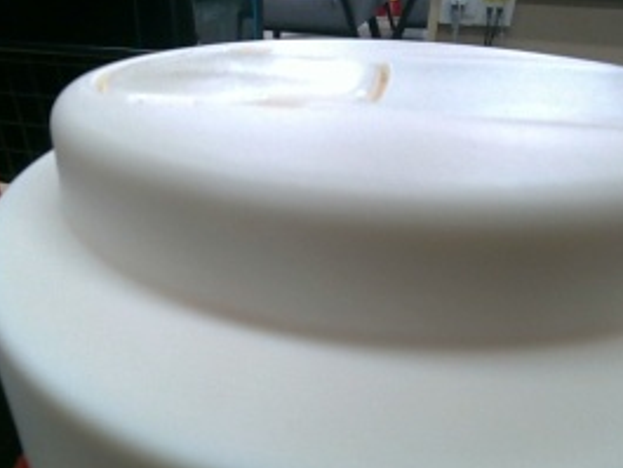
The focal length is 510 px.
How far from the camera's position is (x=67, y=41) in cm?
116.0

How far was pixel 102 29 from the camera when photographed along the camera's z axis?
1116 mm

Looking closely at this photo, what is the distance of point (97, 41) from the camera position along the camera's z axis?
1.133 meters

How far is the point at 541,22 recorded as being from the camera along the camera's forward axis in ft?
4.023

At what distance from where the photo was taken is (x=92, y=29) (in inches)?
44.21

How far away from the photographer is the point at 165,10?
3.871 ft

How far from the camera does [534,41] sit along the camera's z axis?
124.9 cm
